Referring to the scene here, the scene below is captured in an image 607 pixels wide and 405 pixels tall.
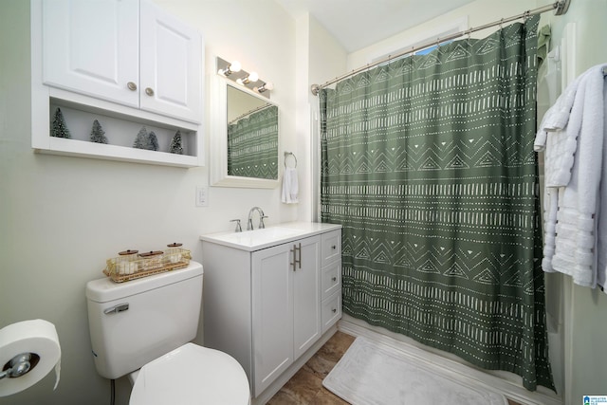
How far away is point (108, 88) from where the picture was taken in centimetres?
87

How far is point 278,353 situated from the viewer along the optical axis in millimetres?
1256

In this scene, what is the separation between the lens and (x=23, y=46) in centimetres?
83

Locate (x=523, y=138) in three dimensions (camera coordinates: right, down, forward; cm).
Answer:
(123, -36, 122)

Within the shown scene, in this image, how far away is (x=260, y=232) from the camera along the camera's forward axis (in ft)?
5.19

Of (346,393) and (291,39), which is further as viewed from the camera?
(291,39)

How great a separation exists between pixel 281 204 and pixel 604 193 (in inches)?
68.7

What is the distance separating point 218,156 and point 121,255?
0.74 m

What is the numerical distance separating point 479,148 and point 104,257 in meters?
2.11

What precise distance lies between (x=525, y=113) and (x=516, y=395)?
1.65m

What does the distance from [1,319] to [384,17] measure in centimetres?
300

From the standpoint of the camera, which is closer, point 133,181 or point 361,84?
point 133,181

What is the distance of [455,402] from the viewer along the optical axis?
4.12ft

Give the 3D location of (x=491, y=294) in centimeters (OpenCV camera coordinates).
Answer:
(113, 55, 130)

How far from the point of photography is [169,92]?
1054mm

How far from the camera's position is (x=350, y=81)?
1902 millimetres

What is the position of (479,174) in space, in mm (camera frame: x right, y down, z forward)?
(1072, -173, 1327)

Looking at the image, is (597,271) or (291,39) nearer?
(597,271)

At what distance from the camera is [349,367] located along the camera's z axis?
4.98 ft

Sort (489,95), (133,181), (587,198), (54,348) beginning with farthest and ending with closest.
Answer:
(489,95), (133,181), (587,198), (54,348)

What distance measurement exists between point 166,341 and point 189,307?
162 millimetres

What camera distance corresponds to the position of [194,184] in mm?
1349

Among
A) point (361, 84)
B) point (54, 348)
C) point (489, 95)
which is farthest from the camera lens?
point (361, 84)
